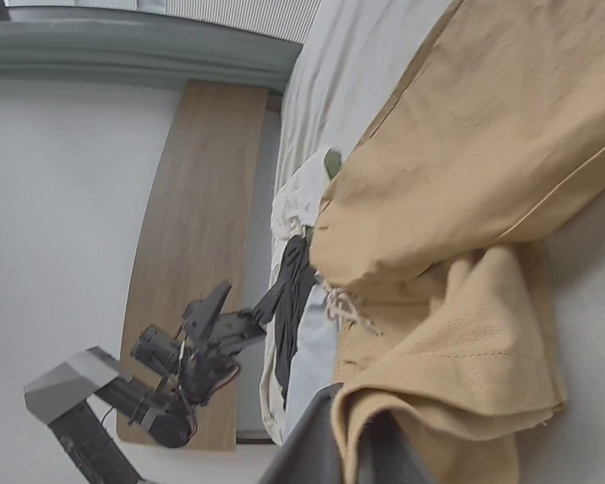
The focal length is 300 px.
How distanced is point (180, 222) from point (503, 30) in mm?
1114

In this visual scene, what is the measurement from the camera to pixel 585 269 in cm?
12.0

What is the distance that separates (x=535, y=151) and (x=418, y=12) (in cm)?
29.8

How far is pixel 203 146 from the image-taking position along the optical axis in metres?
1.228

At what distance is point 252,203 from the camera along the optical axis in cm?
123.5

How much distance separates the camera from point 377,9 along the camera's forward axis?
1.354 ft

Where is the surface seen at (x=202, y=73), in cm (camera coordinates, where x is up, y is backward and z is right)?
(76.0, -127.8, -47.7)

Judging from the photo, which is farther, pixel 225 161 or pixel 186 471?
pixel 225 161

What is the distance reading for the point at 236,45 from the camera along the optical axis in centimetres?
116.5

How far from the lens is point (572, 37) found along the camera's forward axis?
11.0 cm

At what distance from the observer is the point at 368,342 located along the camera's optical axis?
1.132 feet

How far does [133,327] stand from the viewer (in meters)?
0.955

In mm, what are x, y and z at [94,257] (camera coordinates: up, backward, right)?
(-63, -1041, -779)

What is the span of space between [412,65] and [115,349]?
1156 mm

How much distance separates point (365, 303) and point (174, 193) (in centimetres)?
100.5

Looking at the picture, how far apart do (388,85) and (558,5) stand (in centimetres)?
25.8

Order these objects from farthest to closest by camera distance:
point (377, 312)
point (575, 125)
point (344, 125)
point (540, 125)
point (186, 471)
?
point (186, 471), point (344, 125), point (377, 312), point (540, 125), point (575, 125)

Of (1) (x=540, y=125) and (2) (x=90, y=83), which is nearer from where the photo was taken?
(1) (x=540, y=125)

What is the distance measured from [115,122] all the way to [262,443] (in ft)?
4.686

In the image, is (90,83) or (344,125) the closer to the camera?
(344,125)

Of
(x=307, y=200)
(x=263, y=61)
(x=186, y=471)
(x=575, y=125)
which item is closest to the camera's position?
(x=575, y=125)

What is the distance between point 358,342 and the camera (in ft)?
1.191

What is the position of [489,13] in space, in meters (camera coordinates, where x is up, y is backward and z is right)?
(0.192, -0.186, 0.150)
